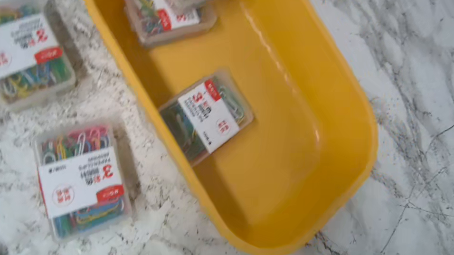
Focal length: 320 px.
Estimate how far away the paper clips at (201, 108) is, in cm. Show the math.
True size ~ 5.0 cm
Opposite edges: (188, 88), (224, 143)
Apparent size = sqrt((224 - 188)**2 + (143 - 88)**2) = 66 px
Depth = focal length * true size / apparent size = 320 * 5.0 / 66 = 24.2 cm
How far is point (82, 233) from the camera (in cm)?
21.4
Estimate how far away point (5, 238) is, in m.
0.21
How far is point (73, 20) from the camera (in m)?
0.26
